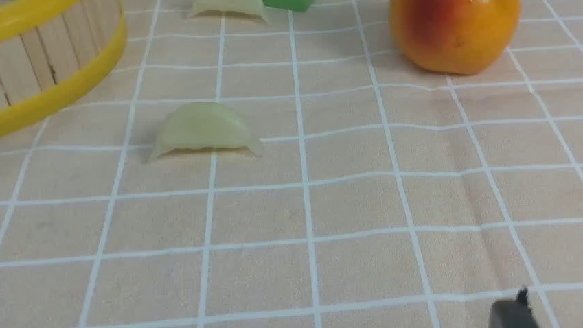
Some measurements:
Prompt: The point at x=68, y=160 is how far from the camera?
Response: about 13.6 inches

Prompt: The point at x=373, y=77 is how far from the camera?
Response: about 15.4 inches

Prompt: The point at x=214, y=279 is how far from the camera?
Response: about 10.9 inches

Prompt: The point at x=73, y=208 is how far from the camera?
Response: about 12.4 inches

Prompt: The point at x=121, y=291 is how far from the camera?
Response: about 10.8 inches

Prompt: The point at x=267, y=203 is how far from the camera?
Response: about 12.2 inches

